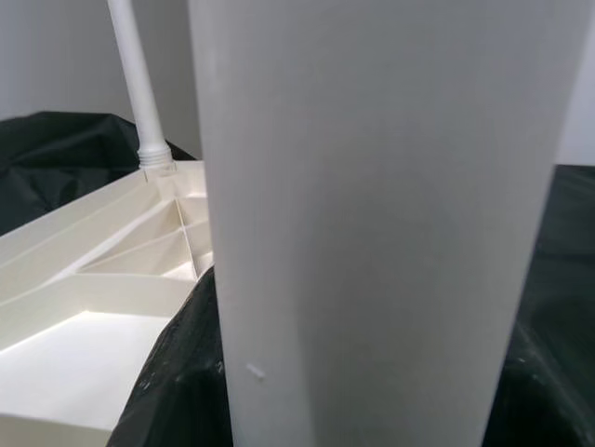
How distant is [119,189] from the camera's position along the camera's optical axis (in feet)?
1.407

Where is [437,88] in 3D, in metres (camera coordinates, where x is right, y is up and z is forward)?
(0.017, 0.016, 0.046)

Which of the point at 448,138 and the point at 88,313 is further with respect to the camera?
the point at 88,313

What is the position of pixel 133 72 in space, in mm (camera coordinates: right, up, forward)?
(-208, 186, 478)

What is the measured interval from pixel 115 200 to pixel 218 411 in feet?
1.307

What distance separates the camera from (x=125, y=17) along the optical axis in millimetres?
462

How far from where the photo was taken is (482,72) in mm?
45

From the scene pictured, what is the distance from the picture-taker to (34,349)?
0.234m

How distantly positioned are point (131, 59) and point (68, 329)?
35.5cm

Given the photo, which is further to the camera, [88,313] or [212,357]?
[88,313]

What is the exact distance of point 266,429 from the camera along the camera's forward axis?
58mm

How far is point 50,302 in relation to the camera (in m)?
0.261

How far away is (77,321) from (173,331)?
0.240 m

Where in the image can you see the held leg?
[373,234]

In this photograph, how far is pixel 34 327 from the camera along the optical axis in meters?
0.247

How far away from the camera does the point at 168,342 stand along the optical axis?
0.063m

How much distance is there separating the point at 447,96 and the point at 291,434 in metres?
0.053
